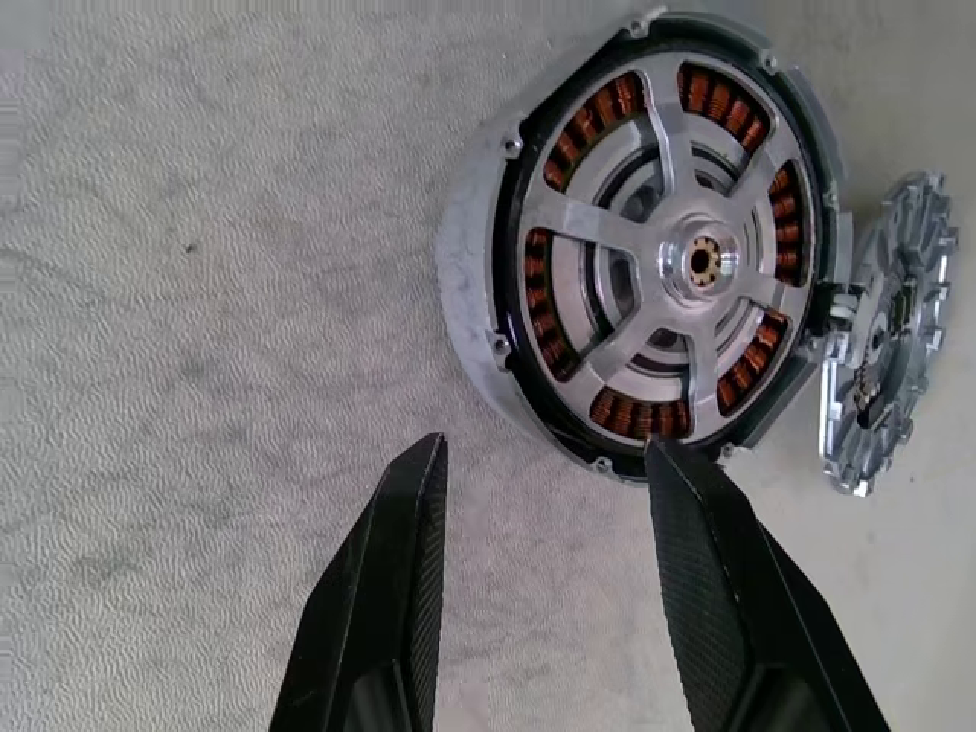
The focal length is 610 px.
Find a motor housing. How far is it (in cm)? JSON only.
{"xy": [470, 313], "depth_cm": 11.4}
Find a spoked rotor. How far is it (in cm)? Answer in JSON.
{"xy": [671, 260], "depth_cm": 12.3}
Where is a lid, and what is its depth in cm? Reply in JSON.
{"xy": [885, 359], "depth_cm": 18.3}
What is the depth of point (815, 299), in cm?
14.3
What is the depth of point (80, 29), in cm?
9.7
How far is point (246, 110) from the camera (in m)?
0.109
